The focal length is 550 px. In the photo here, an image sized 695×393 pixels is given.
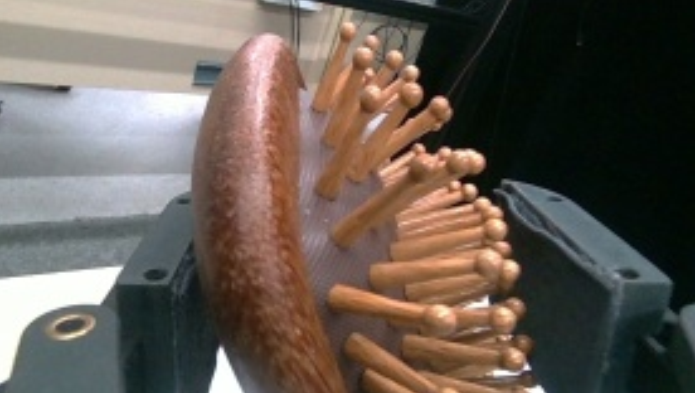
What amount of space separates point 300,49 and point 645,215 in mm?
920

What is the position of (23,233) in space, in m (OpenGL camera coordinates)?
(-0.746, -0.085, -1.202)

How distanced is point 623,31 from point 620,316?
1.388m

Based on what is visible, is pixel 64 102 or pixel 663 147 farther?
pixel 64 102

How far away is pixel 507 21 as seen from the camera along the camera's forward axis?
4.263 feet

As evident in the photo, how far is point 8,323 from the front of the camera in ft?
0.961

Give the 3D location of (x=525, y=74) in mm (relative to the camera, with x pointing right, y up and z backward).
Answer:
(441, 306, -1400)

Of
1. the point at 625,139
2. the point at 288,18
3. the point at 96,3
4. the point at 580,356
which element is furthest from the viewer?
the point at 288,18

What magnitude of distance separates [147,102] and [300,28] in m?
0.848

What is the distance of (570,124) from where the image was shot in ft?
4.561

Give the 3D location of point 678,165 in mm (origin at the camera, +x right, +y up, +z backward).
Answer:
(694, 66, -1199)

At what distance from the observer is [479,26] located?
4.293 feet

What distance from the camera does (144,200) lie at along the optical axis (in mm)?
1461

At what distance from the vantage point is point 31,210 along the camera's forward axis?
127.5 cm

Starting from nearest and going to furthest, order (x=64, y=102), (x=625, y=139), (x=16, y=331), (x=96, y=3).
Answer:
(x=16, y=331) → (x=96, y=3) → (x=625, y=139) → (x=64, y=102)

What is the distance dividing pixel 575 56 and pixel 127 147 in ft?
4.238

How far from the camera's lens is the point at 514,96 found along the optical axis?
1.425 m

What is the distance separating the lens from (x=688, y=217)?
46.93 inches

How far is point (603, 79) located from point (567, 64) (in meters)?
0.103

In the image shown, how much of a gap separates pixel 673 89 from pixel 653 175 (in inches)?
7.29

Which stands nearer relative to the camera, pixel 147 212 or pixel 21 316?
pixel 21 316

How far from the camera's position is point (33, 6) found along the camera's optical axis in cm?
107.2

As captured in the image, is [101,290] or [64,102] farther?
[64,102]
